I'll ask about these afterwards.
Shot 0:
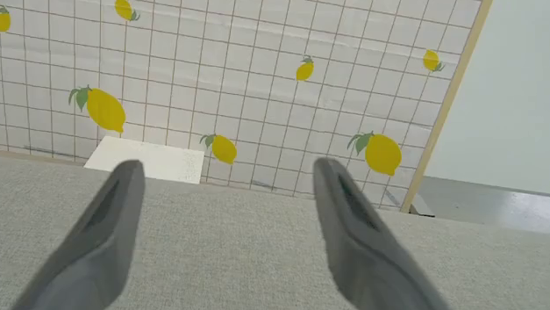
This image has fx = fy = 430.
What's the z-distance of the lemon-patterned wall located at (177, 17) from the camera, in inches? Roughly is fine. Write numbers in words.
thirty inches

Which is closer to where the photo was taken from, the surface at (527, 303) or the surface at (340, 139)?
the surface at (527, 303)

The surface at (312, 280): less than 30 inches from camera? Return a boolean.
true

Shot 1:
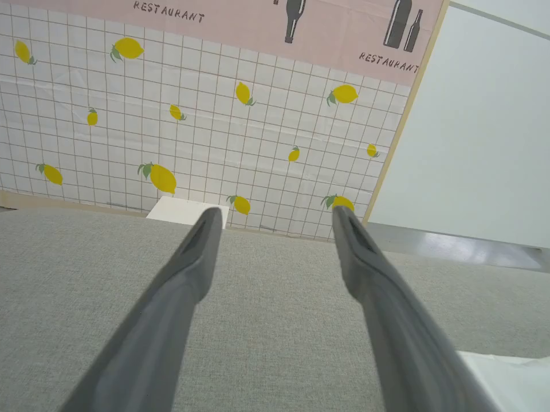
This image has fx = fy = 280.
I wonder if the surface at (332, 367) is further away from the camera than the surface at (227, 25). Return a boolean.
false

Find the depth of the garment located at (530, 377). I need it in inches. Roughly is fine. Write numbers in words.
ten inches

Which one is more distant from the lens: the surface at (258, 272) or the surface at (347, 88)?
the surface at (347, 88)

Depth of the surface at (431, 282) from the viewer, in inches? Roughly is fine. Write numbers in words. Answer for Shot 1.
fifteen inches

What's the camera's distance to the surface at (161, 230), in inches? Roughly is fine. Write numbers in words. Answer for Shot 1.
fifteen inches

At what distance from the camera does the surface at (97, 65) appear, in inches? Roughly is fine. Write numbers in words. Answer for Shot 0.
thirty-one inches

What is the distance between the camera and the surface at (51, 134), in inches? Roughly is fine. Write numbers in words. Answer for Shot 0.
thirty-four inches

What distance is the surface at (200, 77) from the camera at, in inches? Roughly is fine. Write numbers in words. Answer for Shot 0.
thirty-three inches

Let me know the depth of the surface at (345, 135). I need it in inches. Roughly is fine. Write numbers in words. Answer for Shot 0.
thirty-six inches

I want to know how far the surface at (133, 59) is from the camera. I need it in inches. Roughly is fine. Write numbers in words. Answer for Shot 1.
twenty-eight inches

